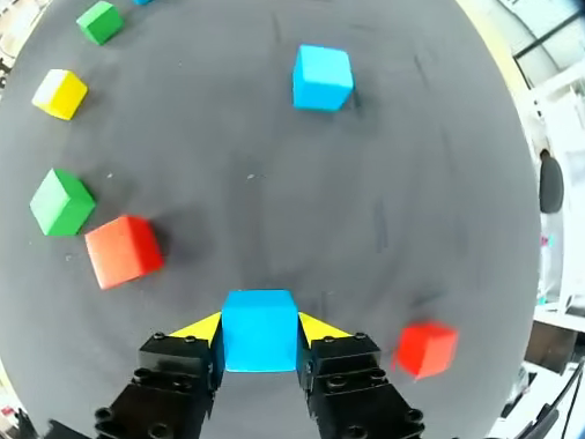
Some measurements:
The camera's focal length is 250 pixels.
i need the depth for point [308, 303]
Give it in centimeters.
13.7cm
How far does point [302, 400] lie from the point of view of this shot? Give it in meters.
0.132m
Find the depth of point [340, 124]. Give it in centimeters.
14.8cm
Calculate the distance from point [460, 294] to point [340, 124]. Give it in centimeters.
16.1cm
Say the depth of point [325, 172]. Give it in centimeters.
14.4cm
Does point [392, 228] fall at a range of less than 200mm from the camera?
yes
